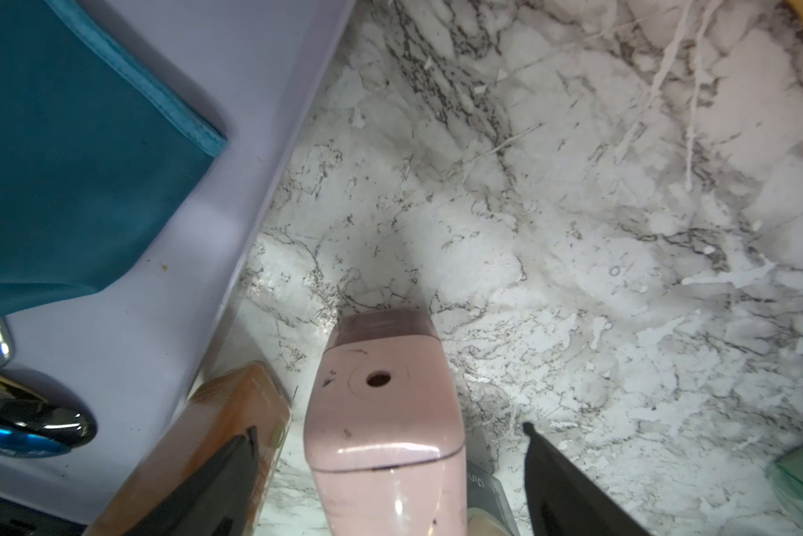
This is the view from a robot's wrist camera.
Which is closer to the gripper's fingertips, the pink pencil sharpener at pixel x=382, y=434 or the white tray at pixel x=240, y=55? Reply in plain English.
When the pink pencil sharpener at pixel x=382, y=434 and the white tray at pixel x=240, y=55 are compared by distance to the fingertips, the closer is the pink pencil sharpener.

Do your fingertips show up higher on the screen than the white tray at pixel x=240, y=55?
No.

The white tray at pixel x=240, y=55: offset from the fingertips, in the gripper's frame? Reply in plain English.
Using the gripper's own axes, the move from the fingertips to the white tray at pixel x=240, y=55 is 5.8 cm to the left, 10.8 cm up and 8.7 cm forward.

